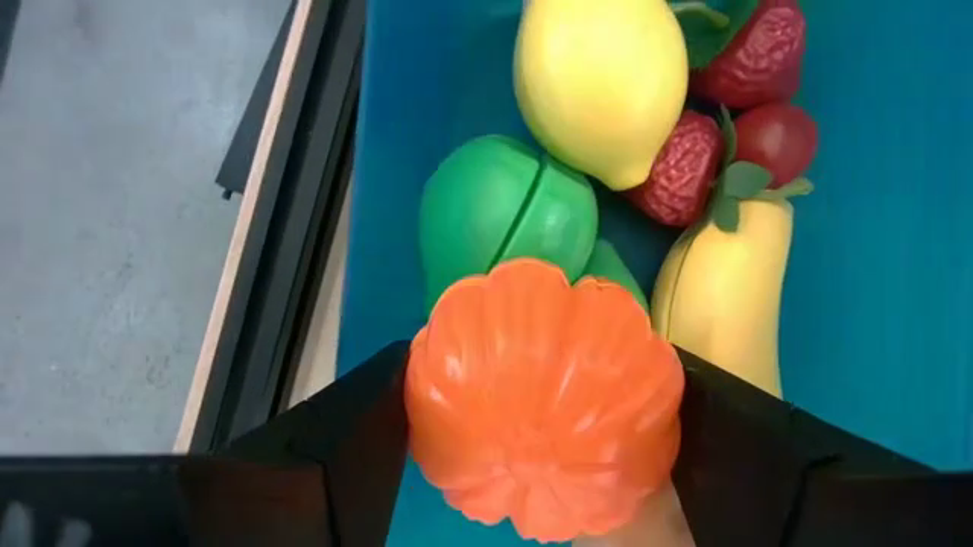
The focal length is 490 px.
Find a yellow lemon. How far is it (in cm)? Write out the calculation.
Location: (599, 58)
Edge pixels: (517, 94), (684, 94)
Apparent span = 684 - 517 = 167 px
Physical span: about 4.1 cm
Distance = focal length * physical span / apparent span = 490 * 4.1 / 167 = 12.0 cm
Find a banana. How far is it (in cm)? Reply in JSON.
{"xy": [715, 309], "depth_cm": 12.6}
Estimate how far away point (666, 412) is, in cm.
7.8
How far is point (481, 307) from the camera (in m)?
0.082
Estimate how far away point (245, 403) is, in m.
0.151
